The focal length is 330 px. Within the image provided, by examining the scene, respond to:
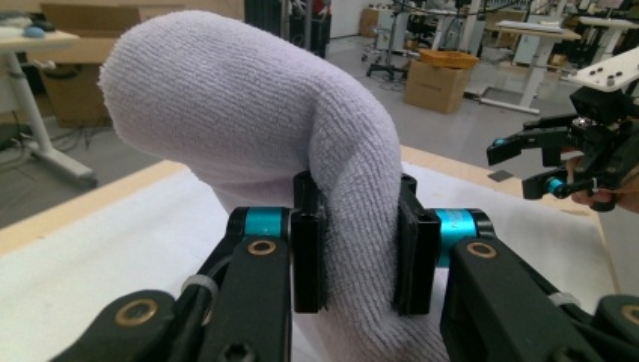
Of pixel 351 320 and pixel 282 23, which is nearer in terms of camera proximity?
pixel 351 320

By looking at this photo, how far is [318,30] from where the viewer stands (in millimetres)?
3887

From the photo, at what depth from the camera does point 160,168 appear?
471 mm

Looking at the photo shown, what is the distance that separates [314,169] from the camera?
9.2 cm

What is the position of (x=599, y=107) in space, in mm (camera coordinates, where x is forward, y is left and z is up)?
(310, -267, 70)

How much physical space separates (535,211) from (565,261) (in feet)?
0.306

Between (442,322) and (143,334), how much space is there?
63mm

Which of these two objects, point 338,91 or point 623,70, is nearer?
point 338,91

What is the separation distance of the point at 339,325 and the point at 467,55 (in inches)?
119.37

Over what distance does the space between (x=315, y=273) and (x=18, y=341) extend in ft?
0.918

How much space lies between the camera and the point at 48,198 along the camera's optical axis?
139.1cm

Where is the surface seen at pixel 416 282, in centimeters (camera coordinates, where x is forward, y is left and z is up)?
(7.7, -2.3, -2.4)

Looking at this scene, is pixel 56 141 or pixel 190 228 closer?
pixel 190 228

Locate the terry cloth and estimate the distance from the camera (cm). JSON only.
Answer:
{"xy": [249, 119], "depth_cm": 9.3}

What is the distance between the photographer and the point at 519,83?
12.057 feet

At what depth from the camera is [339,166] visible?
0.289ft

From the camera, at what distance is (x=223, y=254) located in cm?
7.6

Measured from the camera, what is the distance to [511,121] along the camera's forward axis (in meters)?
2.688
